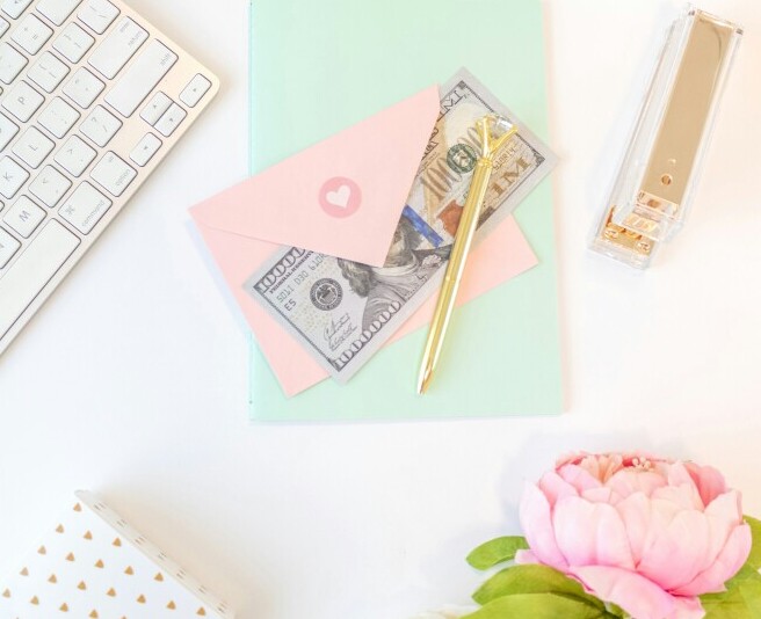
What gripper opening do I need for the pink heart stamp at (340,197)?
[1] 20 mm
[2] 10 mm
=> [1]
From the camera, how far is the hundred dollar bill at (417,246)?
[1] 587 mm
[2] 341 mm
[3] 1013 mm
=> [1]
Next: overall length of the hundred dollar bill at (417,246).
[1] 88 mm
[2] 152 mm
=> [2]
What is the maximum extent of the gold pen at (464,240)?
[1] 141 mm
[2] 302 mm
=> [1]
